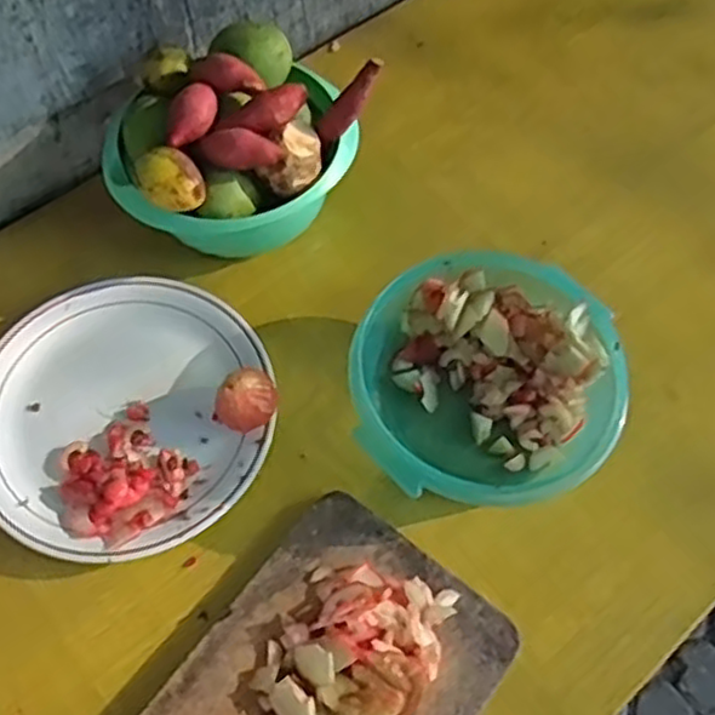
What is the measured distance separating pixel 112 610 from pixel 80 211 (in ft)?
1.20

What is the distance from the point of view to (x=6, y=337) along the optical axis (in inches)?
24.79

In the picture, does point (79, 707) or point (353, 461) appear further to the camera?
point (353, 461)

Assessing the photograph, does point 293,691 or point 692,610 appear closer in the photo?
point 293,691

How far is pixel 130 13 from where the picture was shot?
0.63 m

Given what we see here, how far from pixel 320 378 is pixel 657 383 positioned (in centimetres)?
26.8

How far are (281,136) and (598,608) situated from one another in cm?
40.9

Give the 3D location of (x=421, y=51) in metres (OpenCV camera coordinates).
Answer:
(0.064, -0.310, 0.813)

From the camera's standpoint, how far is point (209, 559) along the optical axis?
0.56 m

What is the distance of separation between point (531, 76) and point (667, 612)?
0.51 meters

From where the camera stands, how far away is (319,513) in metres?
0.57

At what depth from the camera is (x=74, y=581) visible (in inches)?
22.03

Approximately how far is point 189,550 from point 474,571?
0.659 ft

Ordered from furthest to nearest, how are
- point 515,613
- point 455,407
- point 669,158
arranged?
point 669,158
point 455,407
point 515,613

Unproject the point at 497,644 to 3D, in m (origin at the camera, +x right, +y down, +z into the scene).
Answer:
(0.093, 0.190, 0.534)

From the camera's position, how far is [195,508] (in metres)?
0.56

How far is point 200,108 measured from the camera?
59.6cm

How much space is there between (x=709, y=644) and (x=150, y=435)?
1.09 m

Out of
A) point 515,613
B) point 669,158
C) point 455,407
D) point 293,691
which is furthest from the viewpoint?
point 669,158

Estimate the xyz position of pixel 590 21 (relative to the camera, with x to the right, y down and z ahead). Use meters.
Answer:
(0.241, -0.347, 0.831)

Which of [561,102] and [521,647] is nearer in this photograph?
[521,647]

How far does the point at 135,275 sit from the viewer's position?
661mm

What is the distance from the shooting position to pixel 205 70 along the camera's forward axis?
61.2 cm
